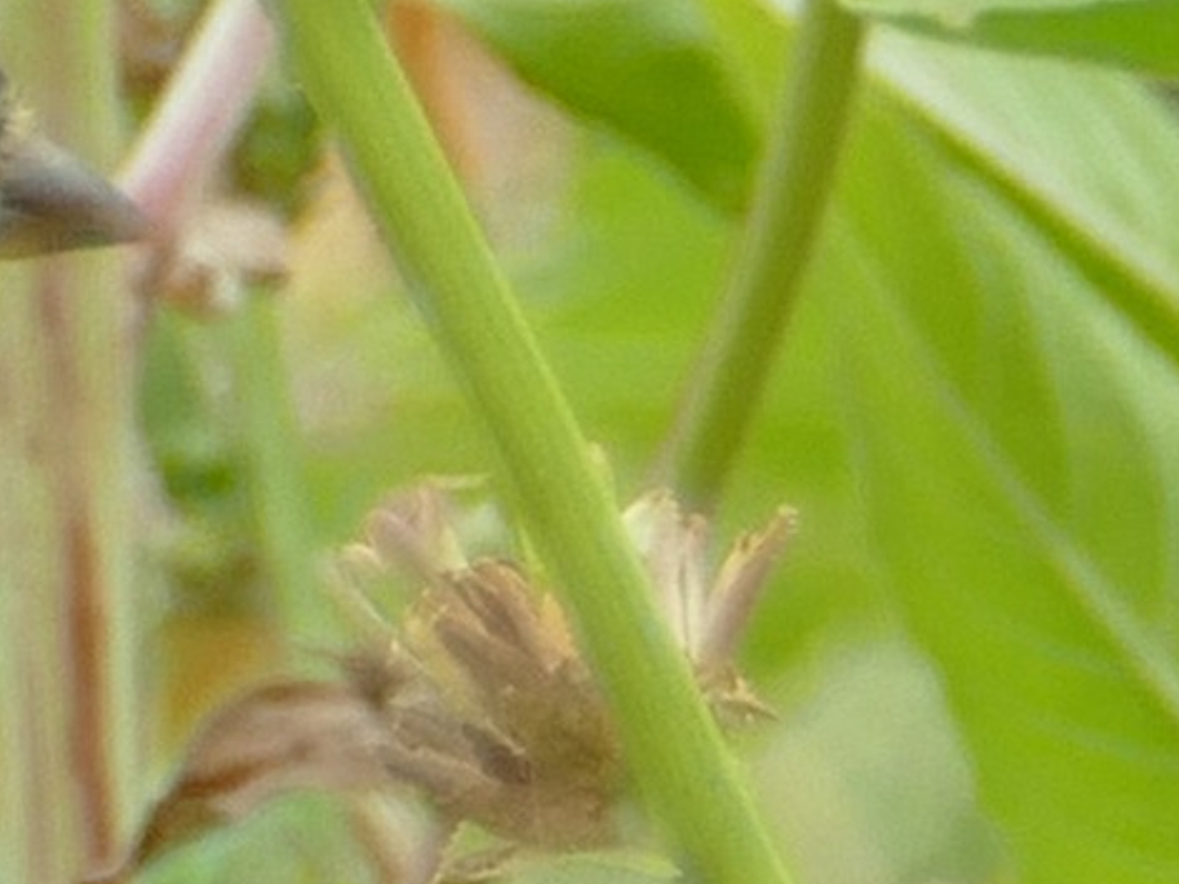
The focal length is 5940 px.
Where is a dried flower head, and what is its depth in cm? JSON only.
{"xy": [526, 667], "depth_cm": 31.7}
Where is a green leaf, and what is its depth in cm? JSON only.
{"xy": [1077, 18], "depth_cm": 38.5}
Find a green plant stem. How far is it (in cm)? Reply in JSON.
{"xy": [814, 53], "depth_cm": 38.4}
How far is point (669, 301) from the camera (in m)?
0.52
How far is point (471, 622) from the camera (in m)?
0.32
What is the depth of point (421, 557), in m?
0.33
